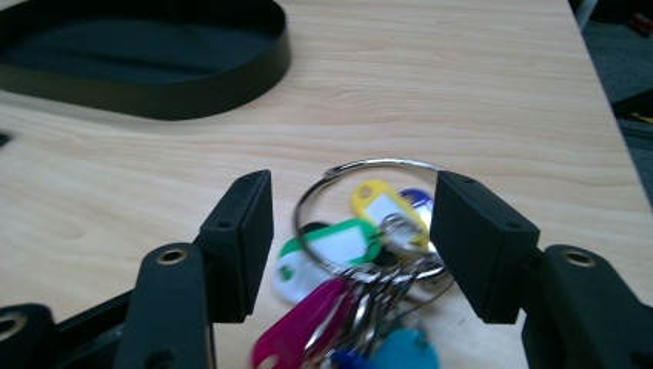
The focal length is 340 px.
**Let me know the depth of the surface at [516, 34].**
29.2 cm

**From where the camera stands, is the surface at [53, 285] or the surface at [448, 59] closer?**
the surface at [53, 285]

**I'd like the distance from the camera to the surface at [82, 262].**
16.3 cm

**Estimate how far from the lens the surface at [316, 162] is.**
20.0 cm

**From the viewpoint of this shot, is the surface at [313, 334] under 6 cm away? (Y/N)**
N

